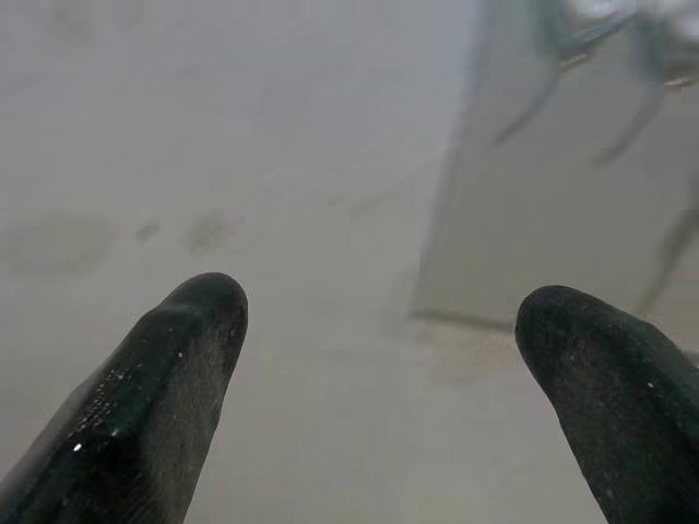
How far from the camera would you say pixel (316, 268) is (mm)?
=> 298 mm
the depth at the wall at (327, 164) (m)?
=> 0.276 m
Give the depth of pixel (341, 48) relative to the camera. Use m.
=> 0.255 m
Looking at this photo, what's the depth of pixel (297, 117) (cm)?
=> 26.7 cm
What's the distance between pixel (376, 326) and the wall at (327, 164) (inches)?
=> 4.6 in
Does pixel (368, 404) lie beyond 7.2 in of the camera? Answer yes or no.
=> yes
